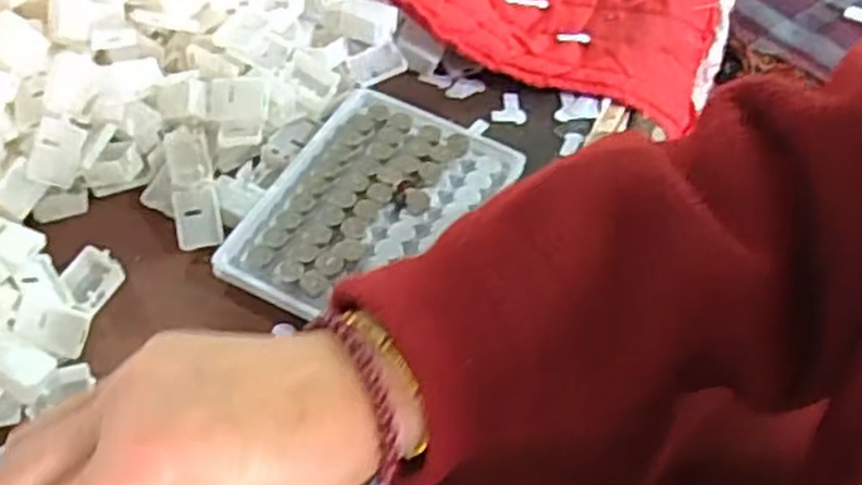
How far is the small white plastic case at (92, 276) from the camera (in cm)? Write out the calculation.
Edges: (111, 255), (67, 304)
Physical size ≈ 2.9 cm
Apparent size = √((111 − 67)² + (304 − 255)²) = 66 px
Focal length ≈ 790 px
Distance = focal length × physical size ÷ apparent size = 790 × 2.9 ÷ 66 = 34.7 cm
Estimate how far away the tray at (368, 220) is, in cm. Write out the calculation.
Edges: (230, 286), (453, 121)
Physical size ≈ 12.7 cm
Apparent size = √((453 − 230)² + (286 − 121)²) = 277 px
Distance = focal length × physical size ÷ apparent size = 790 × 12.7 ÷ 277 = 36.2 cm
